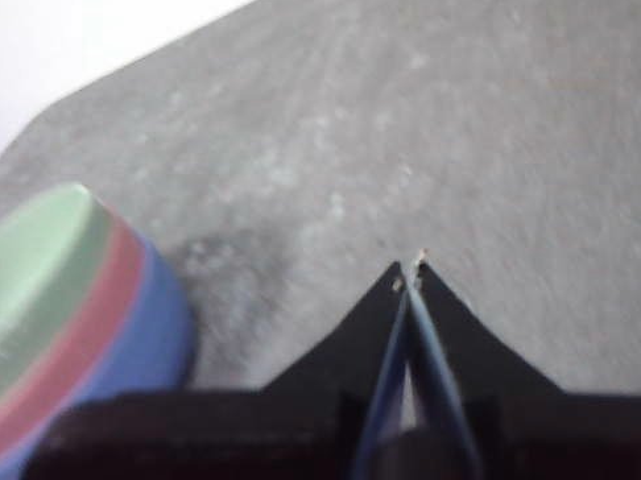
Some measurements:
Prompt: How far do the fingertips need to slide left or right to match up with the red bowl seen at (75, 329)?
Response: Left 154 mm.

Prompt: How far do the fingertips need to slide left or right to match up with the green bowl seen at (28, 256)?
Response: Left 217 mm.

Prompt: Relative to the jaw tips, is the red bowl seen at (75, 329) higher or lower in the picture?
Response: Lower.

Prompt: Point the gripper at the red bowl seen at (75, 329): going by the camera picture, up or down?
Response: Down.

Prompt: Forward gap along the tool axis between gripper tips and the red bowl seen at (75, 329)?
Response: Approximately 115 mm.

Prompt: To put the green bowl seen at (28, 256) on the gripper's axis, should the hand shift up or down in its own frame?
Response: Down.

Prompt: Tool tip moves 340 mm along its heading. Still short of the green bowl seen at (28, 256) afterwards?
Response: Nope.

